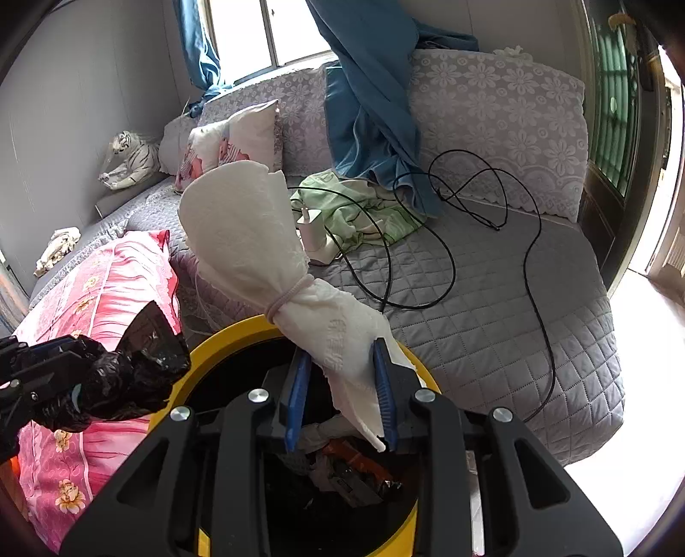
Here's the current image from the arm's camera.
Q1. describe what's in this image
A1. A gripper holds a tied white bundle over a yellow-rimmed bin with rubbish in it, in front of a grey quilted sofa or bed with a black cable, cushions and blue curtains, while a second gripper at the left holds something black and shiny.

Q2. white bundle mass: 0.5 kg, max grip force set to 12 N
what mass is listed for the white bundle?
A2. The listed mass is 0.5 kg.

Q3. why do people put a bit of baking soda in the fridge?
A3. It helps absorb and neutralise unwanted smells.

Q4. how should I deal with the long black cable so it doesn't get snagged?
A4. Lift it clear, undo the loops gently without yanking, and coil it loosely.

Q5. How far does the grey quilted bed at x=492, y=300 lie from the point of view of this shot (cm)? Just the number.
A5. 36.8

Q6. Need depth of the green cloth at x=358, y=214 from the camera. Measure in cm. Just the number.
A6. 54.8

